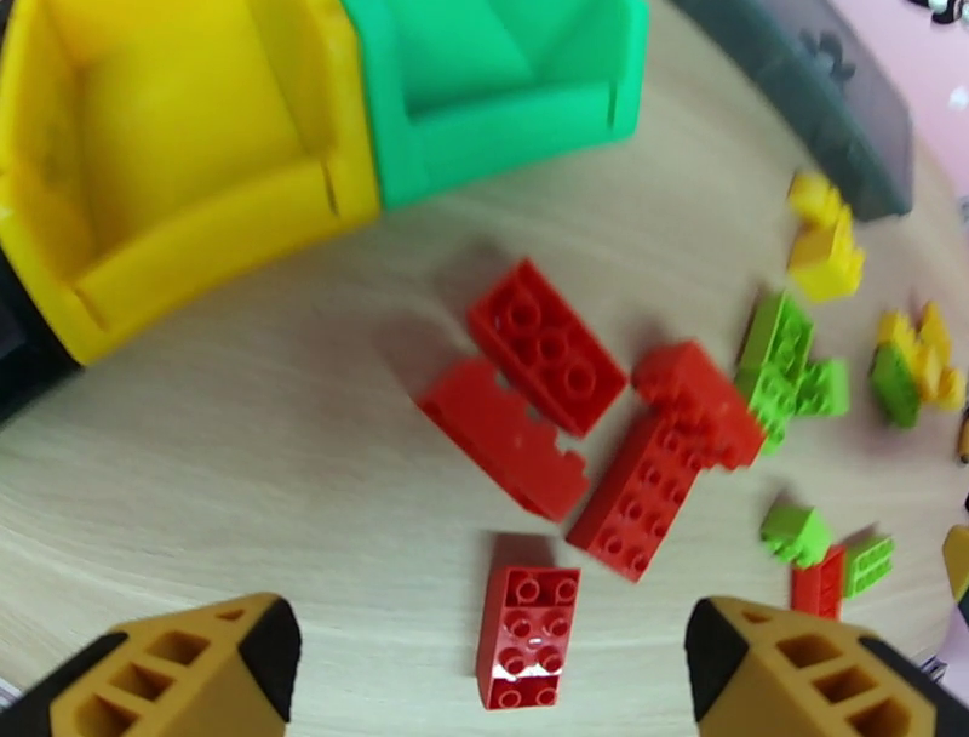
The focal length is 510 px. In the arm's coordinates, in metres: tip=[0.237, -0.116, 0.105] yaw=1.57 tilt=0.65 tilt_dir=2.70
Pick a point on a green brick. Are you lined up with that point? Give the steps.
Green brick: at (795, 533)
Where the gripper would land if lowered straight down: (408, 531)
Gap right in the picture: about 0.191 m
Gap up in the picture: about -0.018 m
Picture right, in the arm's axes = (cos(yaw), sin(yaw)) = (cos(1.57), sin(1.57)) = (0.001, 1.000)
Picture up, in the arm's axes = (-sin(yaw), cos(yaw)) = (-1.000, 0.001)
Move = gap right * picture right + gap up * picture up = 0.191 * (0.001, 1.000) + (-0.018) * (-1.000, 0.001) = (0.018, 0.191) m
Target = tip + move = (0.237, -0.116) + (0.018, 0.191) = (0.255, 0.075) m
Distance to move = sqrt(0.018^2 + 0.191^2) = 0.192 m
Lined up (within 0.02 m)? 0.192 >= 0.02, so no
